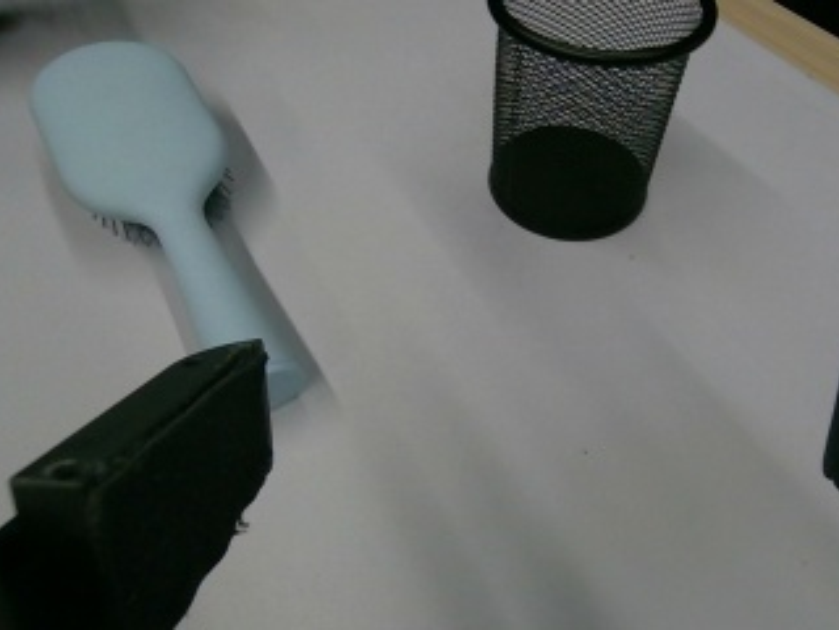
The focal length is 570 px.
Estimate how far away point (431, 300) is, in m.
0.26
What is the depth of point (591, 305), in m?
0.26
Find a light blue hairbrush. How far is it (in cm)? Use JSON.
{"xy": [132, 137], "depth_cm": 25.9}
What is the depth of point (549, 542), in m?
0.20
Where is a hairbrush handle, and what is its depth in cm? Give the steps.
Location: (229, 318)
Opposite edges: (195, 329), (251, 290)
Apparent span = √((251 - 195)² + (329 - 290)²) = 68 px
Real span ≈ 2.5 cm
Distance from the camera = focal length × real span / apparent span = 570 × 2.5 / 68 = 21.0 cm
